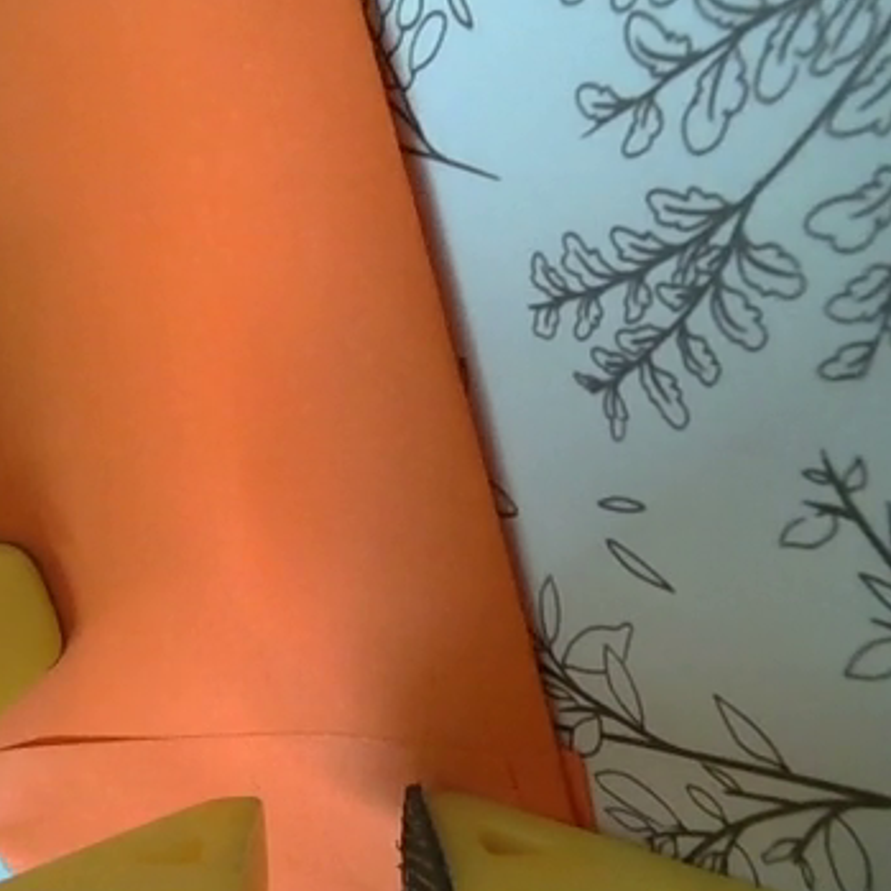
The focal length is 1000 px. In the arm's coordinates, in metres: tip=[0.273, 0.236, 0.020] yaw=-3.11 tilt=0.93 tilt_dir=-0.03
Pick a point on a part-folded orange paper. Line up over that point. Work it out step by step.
Part-folded orange paper: pixel (82, 269)
Where the gripper would land: (401, 806)
Offset right in the picture ≈ -0.039 m
Offset up in the picture ≈ 0.048 m
Picture right, in the arm's axes = (cos(yaw), sin(yaw)) = (cos(-3.11), sin(-3.11)) = (-1.000, -0.032)
Picture up, in the arm's axes = (-sin(yaw), cos(yaw)) = (0.032, -1.000)
Move = offset right · picture right + offset up · picture up = -0.039 · (-1.000, -0.032) + 0.048 · (0.032, -1.000) = (0.041, -0.047) m
Target = tip + move = (0.273, 0.236) + (0.041, -0.047) = (0.314, 0.189) m
Distance to move = √(0.041² + (-0.047)²) = 0.062 m
Lined up already (within 0.02 m)? 0.062 ≥ 0.02, so no
